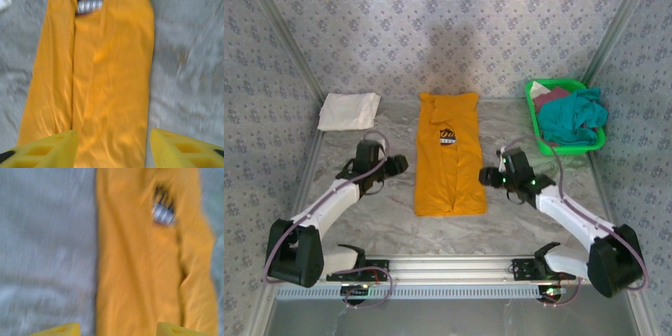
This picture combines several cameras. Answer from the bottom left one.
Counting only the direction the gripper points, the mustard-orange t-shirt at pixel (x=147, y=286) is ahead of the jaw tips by 6.3in.
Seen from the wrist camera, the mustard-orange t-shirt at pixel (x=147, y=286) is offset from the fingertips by 1.9in to the right.
